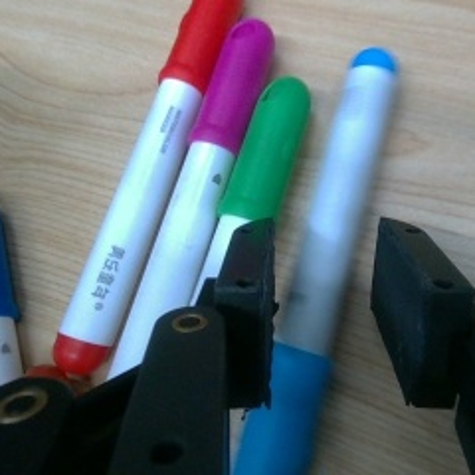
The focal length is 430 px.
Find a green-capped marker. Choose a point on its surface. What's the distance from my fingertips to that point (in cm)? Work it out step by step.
Where the fingertips would meet: at (316, 262), depth ≈ 11.2 cm
Green-capped marker: at (258, 183), depth ≈ 11.9 cm
Ahead = object depth - fingertip depth = 11.9 - 11.2 = 0.7 cm
Right of the fingertips ≈ -1.5 cm
Down from the fingertips ≈ -2.1 cm
Total distance = √(ahead² + right² + down²) = √(0.7² + (-1.5)² + (-2.1)²) = 2.7 cm
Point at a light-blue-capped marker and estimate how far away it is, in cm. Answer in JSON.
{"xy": [276, 450], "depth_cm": 9.9}
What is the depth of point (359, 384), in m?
0.113
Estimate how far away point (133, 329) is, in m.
0.114
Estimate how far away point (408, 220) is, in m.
0.122
